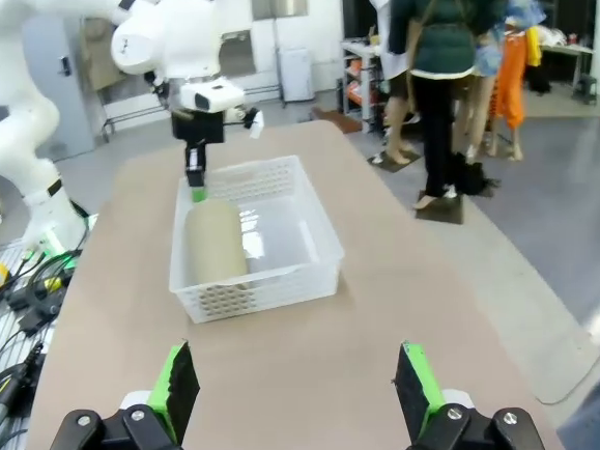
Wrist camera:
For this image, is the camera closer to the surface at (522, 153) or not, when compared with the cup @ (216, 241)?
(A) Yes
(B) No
(B) No
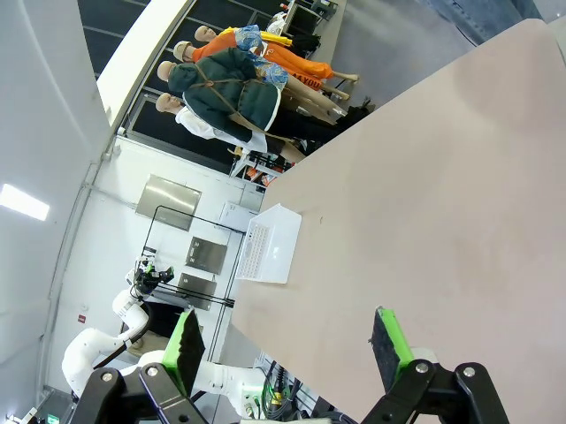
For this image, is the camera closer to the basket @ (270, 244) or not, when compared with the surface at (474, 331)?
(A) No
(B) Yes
(A) No
